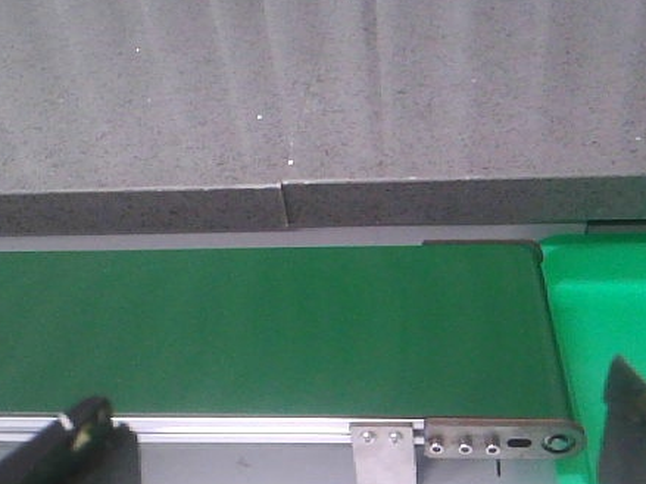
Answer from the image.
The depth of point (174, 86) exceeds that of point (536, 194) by 180 millimeters.
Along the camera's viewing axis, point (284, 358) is 422 millimeters out.
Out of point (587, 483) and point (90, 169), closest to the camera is point (587, 483).
